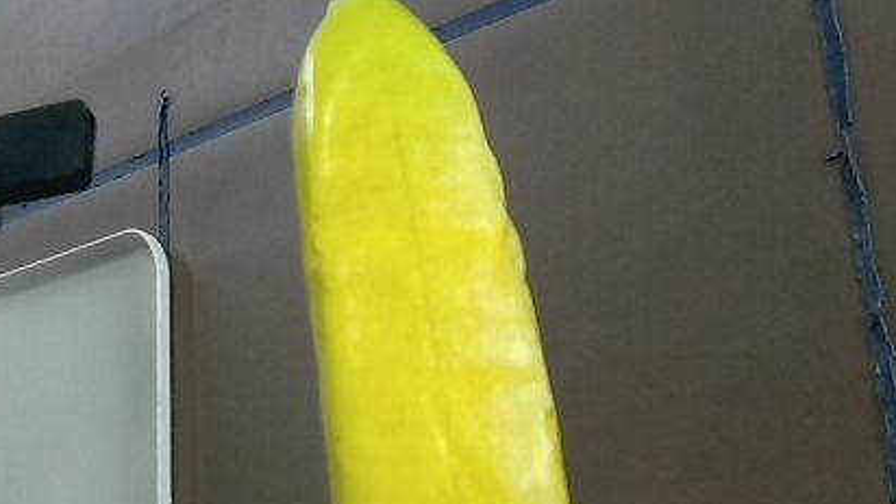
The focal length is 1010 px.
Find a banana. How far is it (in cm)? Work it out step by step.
Location: (451, 502)
Edges: (322, 411), (547, 383)
Apparent size = √((547 − 322)² + (411 − 383)²) = 227 px
Physical size ≈ 3.1 cm
Distance = focal length × physical size ÷ apparent size = 1010 × 3.1 ÷ 227 = 13.8 cm
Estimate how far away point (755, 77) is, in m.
0.393
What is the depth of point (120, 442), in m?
0.621
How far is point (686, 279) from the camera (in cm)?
40.0
